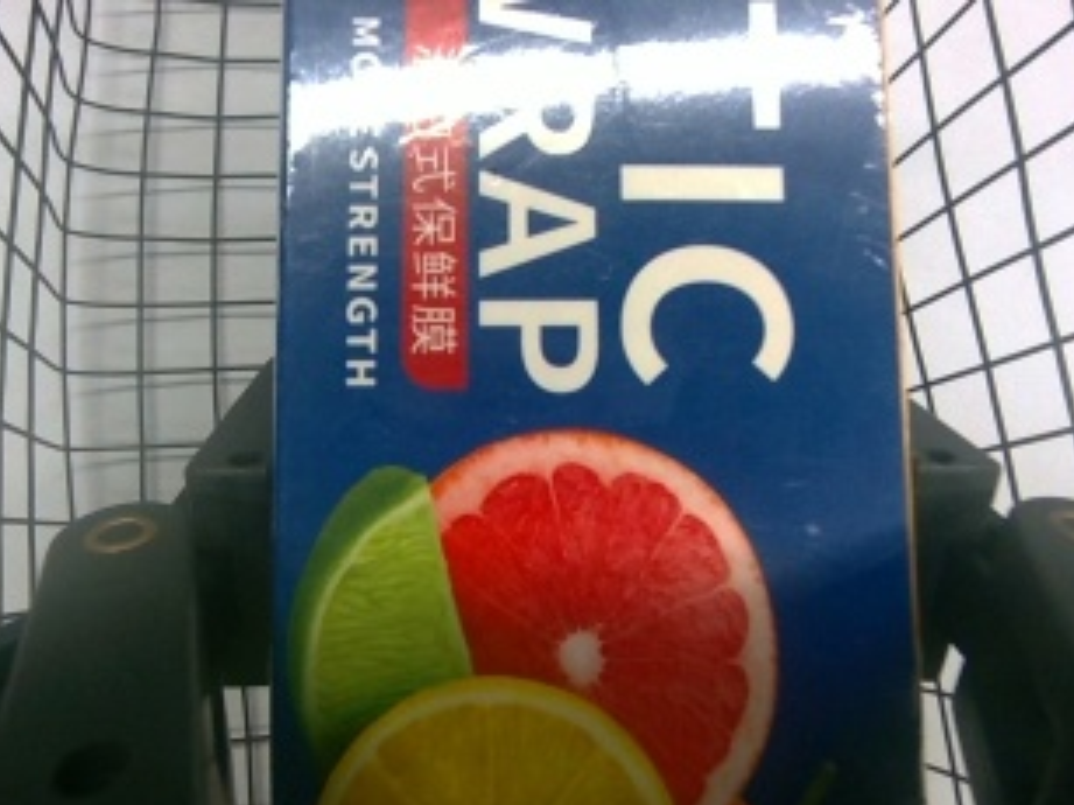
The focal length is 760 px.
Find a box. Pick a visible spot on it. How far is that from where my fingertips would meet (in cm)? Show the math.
Where the fingertips would meet: pixel (537, 387), depth ~ 10.8 cm
Box: pixel (592, 495), depth ~ 5.6 cm
Forward = object depth - fingertip depth = 5.6 - 10.8 = -5.2 cm
Right of the fingertips ~ 0.2 cm
Down from the fingertips ~ 1.0 cm
Straight-line distance = sqrt(forward**2 + right**2 + down**2) = sqrt((-5.2)**2 + 0.2**2 + 1.0**2) = 5.3 cm
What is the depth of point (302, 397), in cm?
5.6
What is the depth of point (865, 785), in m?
0.06
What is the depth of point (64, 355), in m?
0.14
